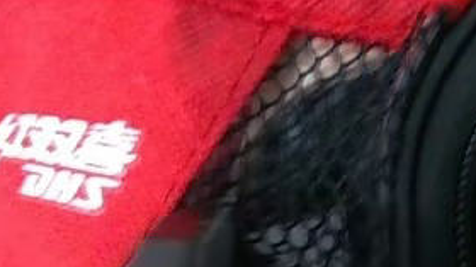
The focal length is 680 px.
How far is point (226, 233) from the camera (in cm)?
8.9
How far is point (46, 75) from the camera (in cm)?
10.9
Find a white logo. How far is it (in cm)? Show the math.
Pixel: (75, 160)
Opposite edges: (52, 202), (59, 117)
Apparent size = √((59 − 52)² + (202 − 117)²) = 85 px
True size ≈ 1.4 cm
Depth = focal length × true size ÷ apparent size = 680 × 1.4 ÷ 85 = 11.2 cm
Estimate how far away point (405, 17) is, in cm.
8.3
